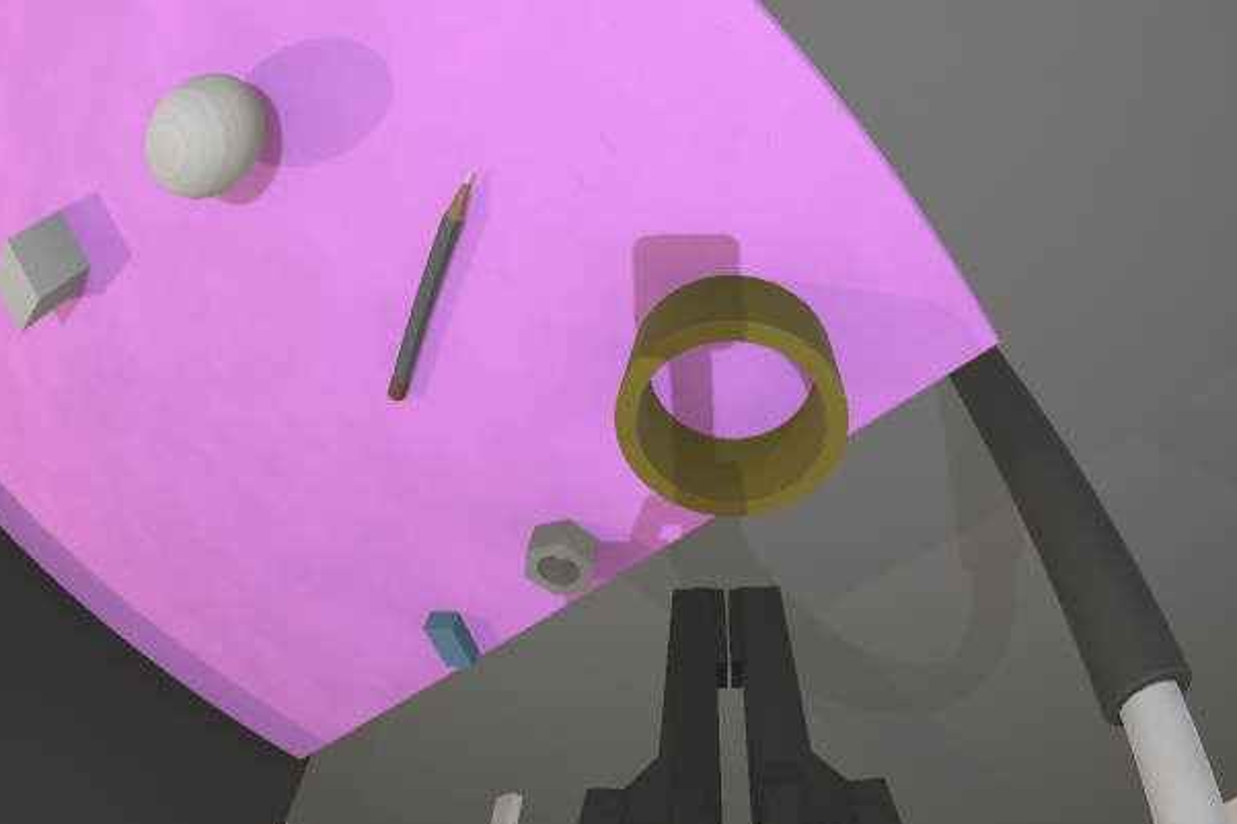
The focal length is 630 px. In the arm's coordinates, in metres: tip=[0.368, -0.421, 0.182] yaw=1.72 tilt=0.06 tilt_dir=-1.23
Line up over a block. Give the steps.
Block: at (451, 640)
Spot straight below the gripper: (731, 319)
Offset right in the image ≈ -0.190 m
Offset up in the image ≈ -0.219 m
Image right, in the arm's axes = (cos(yaw), sin(yaw)) = (cos(1.72), sin(1.72)) = (-0.149, 0.989)
Image up, in the arm's axes = (-sin(yaw), cos(yaw)) = (-0.989, -0.149)
Move = offset right × image right + offset up × image up = -0.190 × (-0.149, 0.989) + (-0.219) × (-0.989, -0.149) = (0.245, -0.155) m
Goal = tip + move = (0.368, -0.421) + (0.245, -0.155) = (0.613, -0.576) m
Length of the move = √(0.245² + (-0.155)²) = 0.290 m
Lined up to begin with (within 0.02 m)? 0.290 ≥ 0.02, so no
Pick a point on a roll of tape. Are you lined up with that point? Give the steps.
Roll of tape: at (732, 461)
Spot straight below the gripper: (731, 319)
Offset right in the image ≈ 0.001 m
Offset up in the image ≈ -0.063 m
Image right, in the arm's axes = (cos(yaw), sin(yaw)) = (cos(1.72), sin(1.72)) = (-0.149, 0.989)
Image up, in the arm's axes = (-sin(yaw), cos(yaw)) = (-0.989, -0.149)
Move = offset right × image right + offset up × image up = 0.001 × (-0.149, 0.989) + (-0.063) × (-0.989, -0.149) = (0.062, 0.010) m
Goal = tip + move = (0.368, -0.421) + (0.062, 0.010) = (0.430, -0.411) m
Length of the move = √(0.062² + 0.010²) = 0.063 m
Lined up (within 0.02 m)? 0.063 ≥ 0.02, so no
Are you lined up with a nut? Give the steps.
Nut: at (559, 570)
Spot straight below the gripper: (731, 319)
Offset right in the image ≈ -0.100 m
Offset up in the image ≈ -0.151 m
Image right, in the arm's axes = (cos(yaw), sin(yaw)) = (cos(1.72), sin(1.72)) = (-0.149, 0.989)
Image up, in the arm's axes = (-sin(yaw), cos(yaw)) = (-0.989, -0.149)
Move = offset right × image right + offset up × image up = -0.100 × (-0.149, 0.989) + (-0.151) × (-0.989, -0.149) = (0.164, -0.076) m
Goal = tip + move = (0.368, -0.421) + (0.164, -0.076) = (0.532, -0.497) m
Length of the move = √(0.164² + (-0.076)²) = 0.181 m
Lined up (within 0.02 m)? 0.181 ≥ 0.02, so no
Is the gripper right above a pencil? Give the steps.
Pencil: at (428, 292)
Spot straight below the gripper: (731, 319)
Offset right in the image ≈ -0.134 m
Offset up in the image ≈ 0.023 m
Image right, in the arm's axes = (cos(yaw), sin(yaw)) = (cos(1.72), sin(1.72)) = (-0.149, 0.989)
Image up, in the arm's axes = (-sin(yaw), cos(yaw)) = (-0.989, -0.149)
Move = offset right × image right + offset up × image up = -0.134 × (-0.149, 0.989) + 0.023 × (-0.989, -0.149) = (-0.003, -0.136) m
Goal = tip + move = (0.368, -0.421) + (-0.003, -0.136) = (0.365, -0.557) m
Length of the move = √((-0.003)² + (-0.136)²) = 0.136 m
Lined up (within 0.02 m)? 0.136 ≥ 0.02, so no
